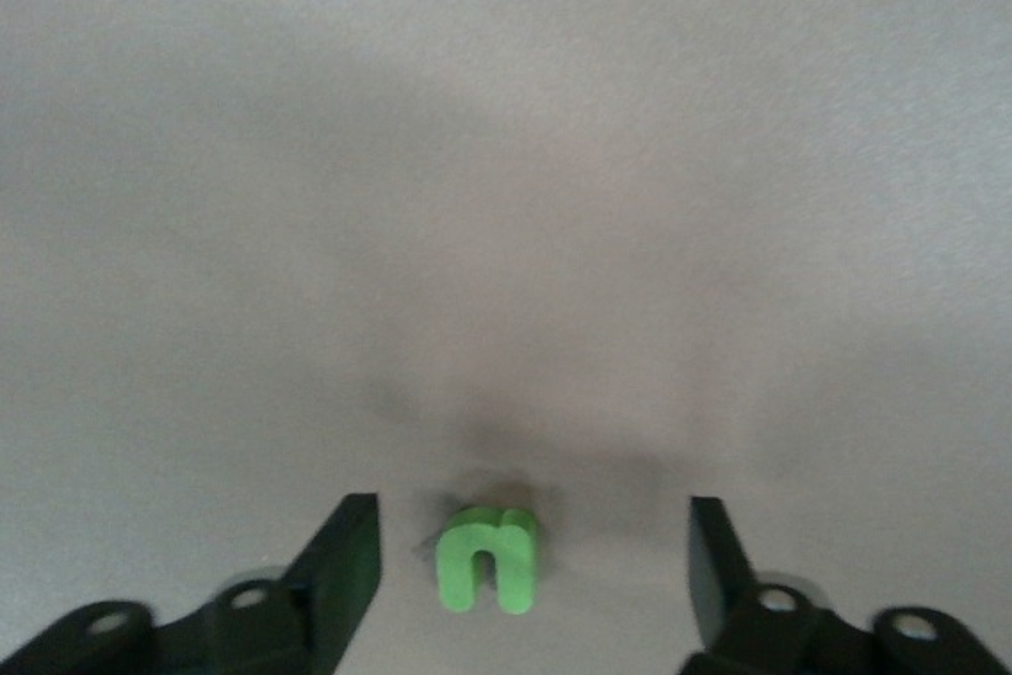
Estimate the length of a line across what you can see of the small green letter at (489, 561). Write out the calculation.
True size: about 2.4 cm
Edges: (437, 561), (537, 561)
Apparent size = 537 - 437 = 100 px
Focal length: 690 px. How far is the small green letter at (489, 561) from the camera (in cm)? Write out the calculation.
Distance = focal length * true size / apparent size = 690 * 2.4 / 100 = 16.6 cm
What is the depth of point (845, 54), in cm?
14.4
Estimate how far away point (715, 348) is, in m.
0.158
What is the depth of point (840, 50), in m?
0.144
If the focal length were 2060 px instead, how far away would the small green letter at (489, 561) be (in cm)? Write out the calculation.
Distance = focal length * true size / apparent size = 2060 * 2.4 / 100 = 49.4 cm
